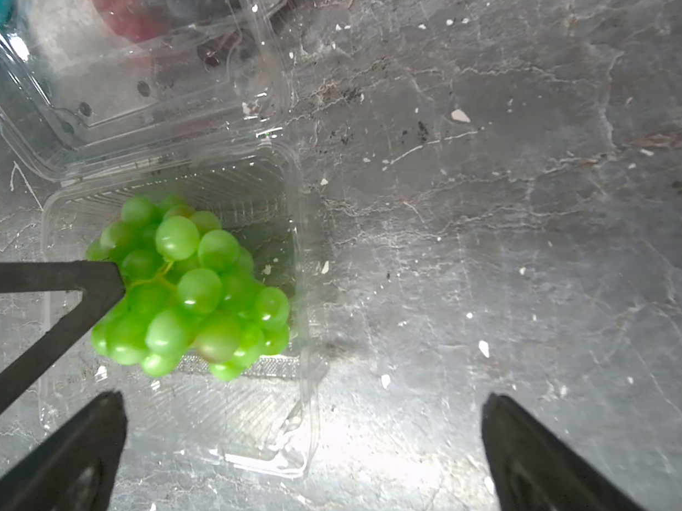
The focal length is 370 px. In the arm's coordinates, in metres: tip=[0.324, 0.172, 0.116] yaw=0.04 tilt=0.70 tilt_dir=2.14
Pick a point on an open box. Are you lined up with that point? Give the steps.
Open box: at (201, 424)
Going straight down, the gripper lands at: (391, 331)
Offset right in the picture ≈ -0.119 m
Offset up in the picture ≈ -0.063 m
Picture right, in the arm's axes = (cos(yaw), sin(yaw)) = (cos(0.04), sin(0.04)) = (0.999, 0.040)
Picture up, in the arm's axes = (-sin(yaw), cos(yaw)) = (-0.040, 0.999)
Move = offset right × picture right + offset up × picture up = -0.119 × (0.999, 0.040) + (-0.063) × (-0.040, 0.999) = (-0.116, -0.068) m
Goal = tip + move = (0.324, 0.172) + (-0.116, -0.068) = (0.208, 0.104) m
Distance to move = √((-0.116)² + (-0.068)²) = 0.134 m
Lined up (within 0.02 m)? 0.134 ≥ 0.02, so no
